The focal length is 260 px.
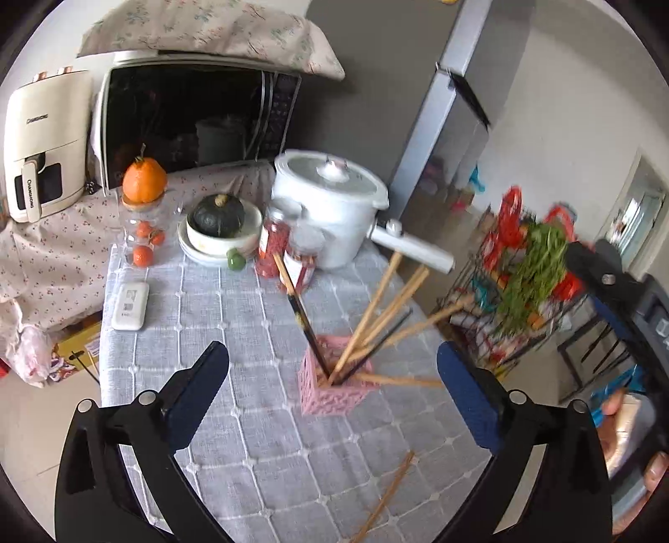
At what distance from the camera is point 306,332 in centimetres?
27.5

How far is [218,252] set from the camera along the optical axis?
1.382 feet

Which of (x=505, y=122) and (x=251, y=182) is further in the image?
(x=505, y=122)

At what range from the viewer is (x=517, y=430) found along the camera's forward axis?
0.162 feet

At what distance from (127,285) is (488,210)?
2828 millimetres

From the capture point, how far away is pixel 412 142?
22.85 inches

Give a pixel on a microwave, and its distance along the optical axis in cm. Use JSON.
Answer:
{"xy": [188, 126], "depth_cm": 40.0}

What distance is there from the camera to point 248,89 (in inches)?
17.06

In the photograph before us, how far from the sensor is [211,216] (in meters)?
0.420

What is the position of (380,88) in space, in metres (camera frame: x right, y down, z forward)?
(0.126, -0.504, 0.564)

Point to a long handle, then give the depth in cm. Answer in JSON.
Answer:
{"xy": [412, 246], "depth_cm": 54.1}

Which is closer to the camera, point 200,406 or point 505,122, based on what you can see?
point 200,406

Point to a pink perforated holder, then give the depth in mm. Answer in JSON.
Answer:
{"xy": [335, 388], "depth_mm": 259}

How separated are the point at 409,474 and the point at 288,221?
17.17 inches

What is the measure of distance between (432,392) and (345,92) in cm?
79.4

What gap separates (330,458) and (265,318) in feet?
0.805

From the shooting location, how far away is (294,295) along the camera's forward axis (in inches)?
10.40

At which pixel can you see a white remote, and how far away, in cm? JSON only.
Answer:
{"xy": [130, 305], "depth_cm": 31.3}

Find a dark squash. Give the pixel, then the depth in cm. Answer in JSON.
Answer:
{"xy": [219, 221], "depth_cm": 42.5}

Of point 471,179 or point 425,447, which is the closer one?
point 425,447

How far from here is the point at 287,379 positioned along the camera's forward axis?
1.147ft

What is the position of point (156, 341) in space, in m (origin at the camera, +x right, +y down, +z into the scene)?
(-0.267, 0.102, 0.310)
